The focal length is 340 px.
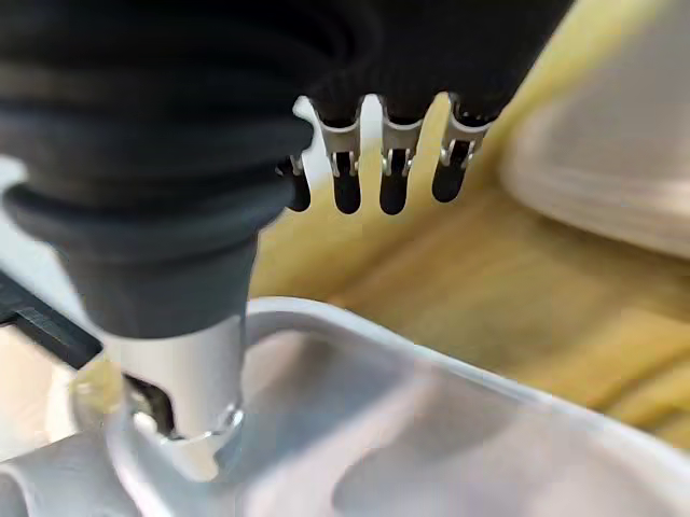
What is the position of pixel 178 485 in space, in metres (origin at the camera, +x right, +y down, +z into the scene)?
(-0.056, 0.079, 0.127)

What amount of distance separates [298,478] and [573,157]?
19.8 centimetres

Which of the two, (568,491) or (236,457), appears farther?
(236,457)

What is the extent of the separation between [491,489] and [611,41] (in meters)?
0.215

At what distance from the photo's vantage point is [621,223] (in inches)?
6.02

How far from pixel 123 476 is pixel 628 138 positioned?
0.259 metres

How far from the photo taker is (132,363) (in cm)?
7.6

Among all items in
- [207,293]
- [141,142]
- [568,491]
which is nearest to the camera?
[141,142]

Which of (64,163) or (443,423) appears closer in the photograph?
(64,163)

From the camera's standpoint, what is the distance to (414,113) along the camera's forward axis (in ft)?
0.326

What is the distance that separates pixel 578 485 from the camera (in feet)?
0.318

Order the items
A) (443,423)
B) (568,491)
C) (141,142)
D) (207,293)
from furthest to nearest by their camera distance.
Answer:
(443,423) → (568,491) → (207,293) → (141,142)

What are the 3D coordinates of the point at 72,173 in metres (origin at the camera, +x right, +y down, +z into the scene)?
(-0.034, -0.013, 0.045)

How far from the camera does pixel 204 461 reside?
0.102 meters

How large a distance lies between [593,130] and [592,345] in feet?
0.363

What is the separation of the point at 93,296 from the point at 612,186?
0.671ft

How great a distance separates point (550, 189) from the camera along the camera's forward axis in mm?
179

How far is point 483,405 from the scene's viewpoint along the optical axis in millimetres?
123

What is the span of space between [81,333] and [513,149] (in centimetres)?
77.4

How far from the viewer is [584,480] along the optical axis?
97 millimetres

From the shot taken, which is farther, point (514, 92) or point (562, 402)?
point (562, 402)

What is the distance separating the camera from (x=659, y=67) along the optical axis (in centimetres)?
15.4

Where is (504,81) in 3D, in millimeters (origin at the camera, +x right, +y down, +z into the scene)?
(36, -40, 70)
